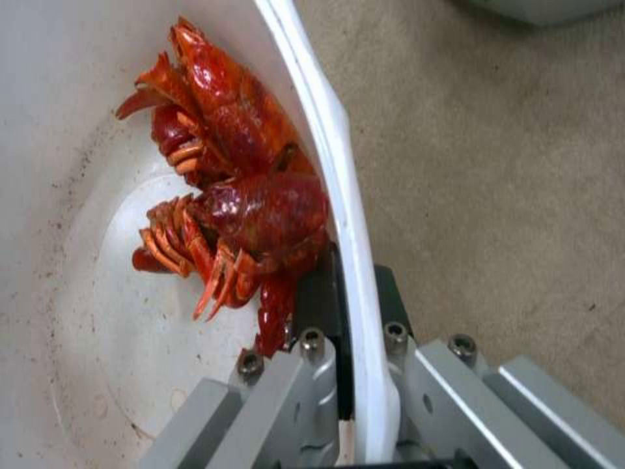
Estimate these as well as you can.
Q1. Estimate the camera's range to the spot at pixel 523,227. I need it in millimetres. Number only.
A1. 591

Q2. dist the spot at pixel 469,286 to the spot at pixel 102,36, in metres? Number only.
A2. 0.655

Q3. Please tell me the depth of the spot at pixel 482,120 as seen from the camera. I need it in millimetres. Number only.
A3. 617

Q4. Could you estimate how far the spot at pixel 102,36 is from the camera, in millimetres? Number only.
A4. 175

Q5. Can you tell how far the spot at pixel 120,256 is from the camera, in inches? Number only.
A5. 8.2

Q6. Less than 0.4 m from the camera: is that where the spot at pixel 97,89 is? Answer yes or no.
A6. Yes.

